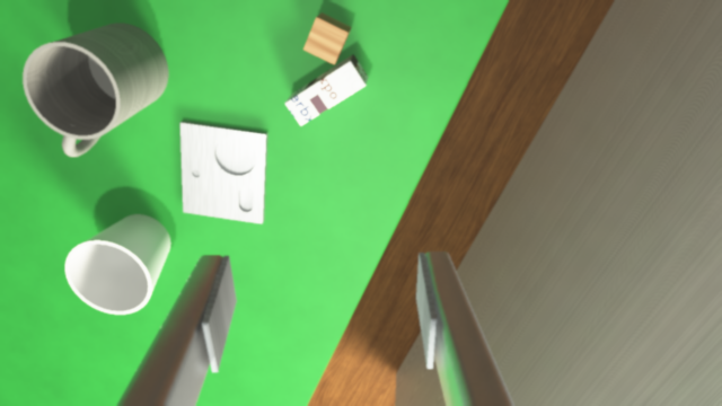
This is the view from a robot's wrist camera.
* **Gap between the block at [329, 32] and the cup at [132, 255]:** 24 centimetres
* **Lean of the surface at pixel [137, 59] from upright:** 0°
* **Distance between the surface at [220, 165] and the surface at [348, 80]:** 16 centimetres
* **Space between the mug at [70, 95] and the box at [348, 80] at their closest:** 11 centimetres
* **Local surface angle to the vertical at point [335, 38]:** 90°
